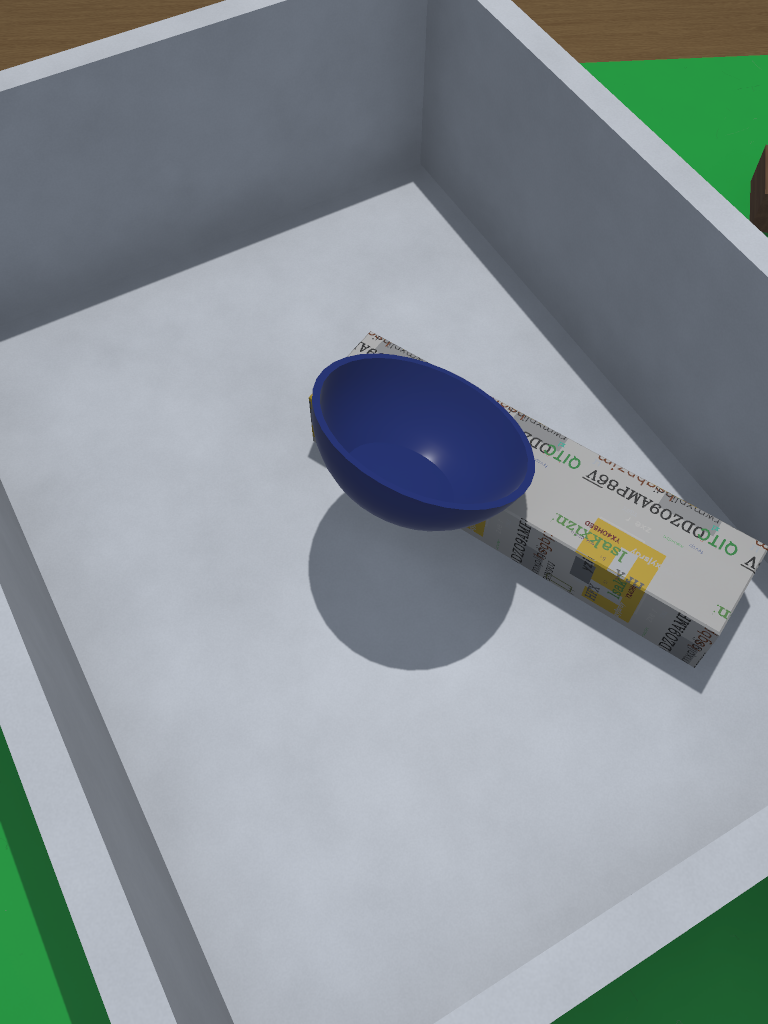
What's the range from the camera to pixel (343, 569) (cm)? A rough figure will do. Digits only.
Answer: 41
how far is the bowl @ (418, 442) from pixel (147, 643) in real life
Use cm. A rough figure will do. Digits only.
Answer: 14
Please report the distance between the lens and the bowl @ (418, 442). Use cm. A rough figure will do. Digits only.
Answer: 40
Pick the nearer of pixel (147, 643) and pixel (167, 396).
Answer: pixel (147, 643)
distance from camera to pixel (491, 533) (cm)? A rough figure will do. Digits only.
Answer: 40
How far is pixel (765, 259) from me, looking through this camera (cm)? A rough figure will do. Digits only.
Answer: 34
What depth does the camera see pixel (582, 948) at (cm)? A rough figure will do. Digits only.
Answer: 23
